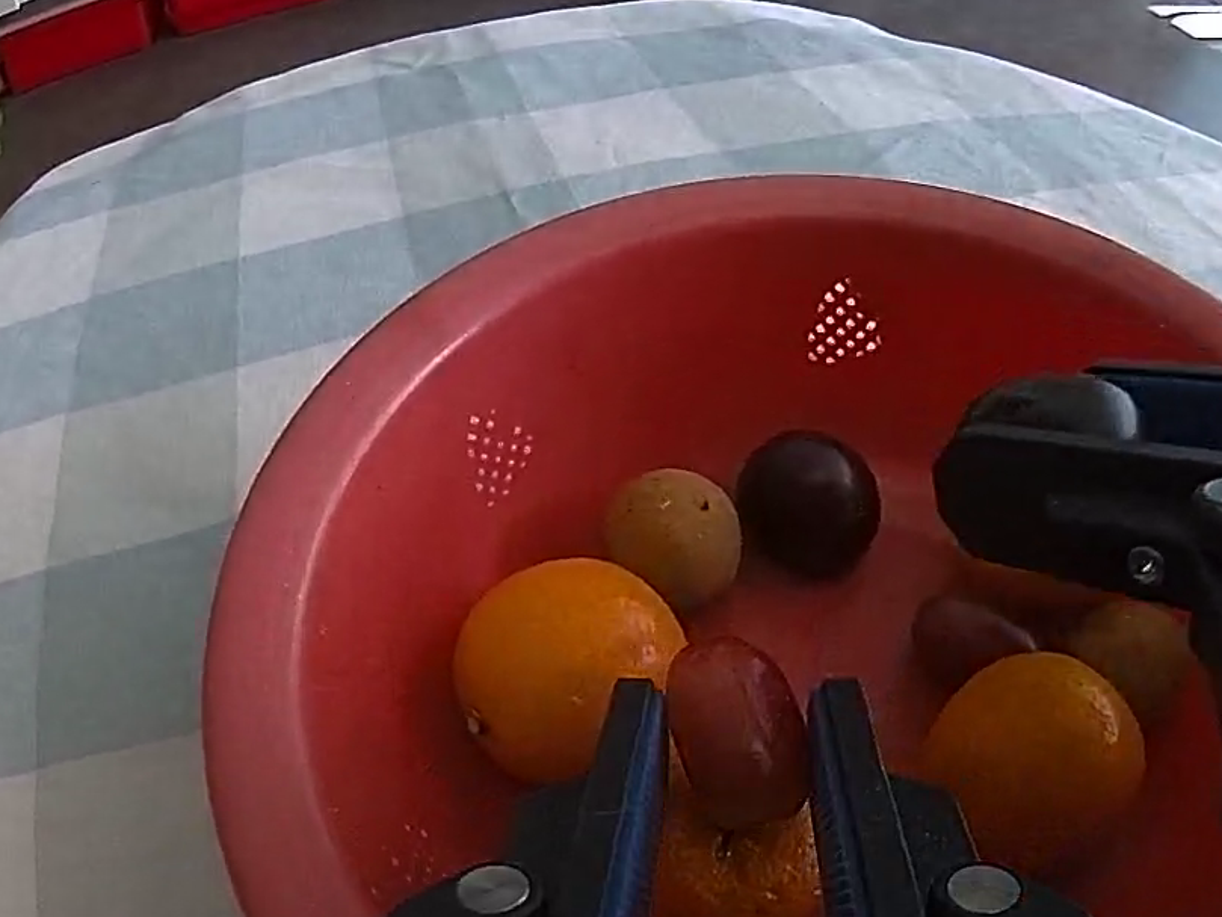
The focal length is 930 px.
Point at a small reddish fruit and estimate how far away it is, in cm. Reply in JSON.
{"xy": [737, 731], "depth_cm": 11.6}
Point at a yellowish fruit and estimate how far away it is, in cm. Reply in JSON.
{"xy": [674, 538], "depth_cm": 17.7}
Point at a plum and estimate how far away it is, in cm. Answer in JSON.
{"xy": [1044, 410], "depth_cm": 12.5}
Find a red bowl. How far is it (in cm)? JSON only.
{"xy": [1067, 293], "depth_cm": 19.3}
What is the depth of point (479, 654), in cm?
14.9
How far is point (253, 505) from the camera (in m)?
0.13
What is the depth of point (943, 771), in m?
0.15
